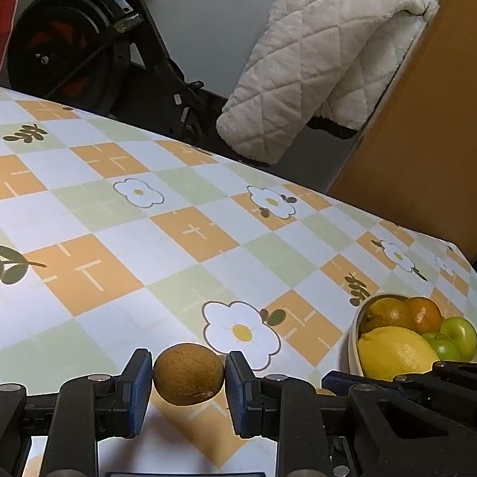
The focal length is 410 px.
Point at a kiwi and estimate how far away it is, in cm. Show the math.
Pixel: (188, 371)
Opposite edges: (188, 343), (188, 405)
Apparent size = 405 - 343 = 62 px
Real size ≈ 2.4 cm
Depth = focal length * real size / apparent size = 410 * 2.4 / 62 = 15.9 cm
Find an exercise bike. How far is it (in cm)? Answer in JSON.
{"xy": [69, 52], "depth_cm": 105.2}
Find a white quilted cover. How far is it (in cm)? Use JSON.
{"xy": [337, 39], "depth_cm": 65.7}
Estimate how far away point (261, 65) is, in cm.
75.0
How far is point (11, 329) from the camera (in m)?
0.193
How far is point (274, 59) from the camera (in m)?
0.730
